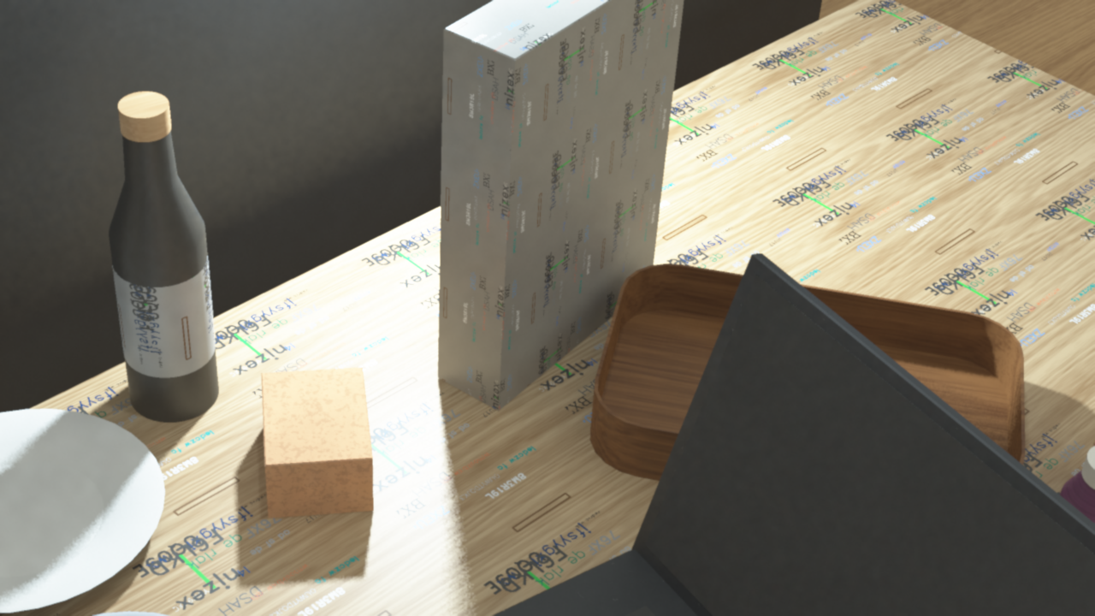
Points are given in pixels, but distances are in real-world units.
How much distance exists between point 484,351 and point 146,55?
30.6 cm

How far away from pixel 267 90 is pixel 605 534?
0.426m

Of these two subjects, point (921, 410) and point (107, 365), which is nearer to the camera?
point (921, 410)

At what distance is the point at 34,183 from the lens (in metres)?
1.162

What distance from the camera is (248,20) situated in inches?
48.31

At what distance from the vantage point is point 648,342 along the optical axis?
1.249 meters

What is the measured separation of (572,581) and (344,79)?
46.9cm

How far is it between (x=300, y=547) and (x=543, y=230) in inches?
10.07

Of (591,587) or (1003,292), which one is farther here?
(1003,292)

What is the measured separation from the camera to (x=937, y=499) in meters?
0.889

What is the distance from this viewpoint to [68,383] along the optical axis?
127.5 cm

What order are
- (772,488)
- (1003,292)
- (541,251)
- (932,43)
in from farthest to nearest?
(932,43) > (1003,292) > (541,251) > (772,488)

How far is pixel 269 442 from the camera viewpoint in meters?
1.083

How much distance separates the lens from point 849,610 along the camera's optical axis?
941 mm

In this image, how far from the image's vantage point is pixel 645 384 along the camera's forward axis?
1.212 m

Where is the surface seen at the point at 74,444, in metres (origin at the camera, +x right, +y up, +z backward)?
(-0.307, -0.089, -1.125)

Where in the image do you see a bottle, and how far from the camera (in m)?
(161, 273), 1.083 m

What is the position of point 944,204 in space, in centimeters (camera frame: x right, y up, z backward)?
(32.5, 8.5, -141.3)
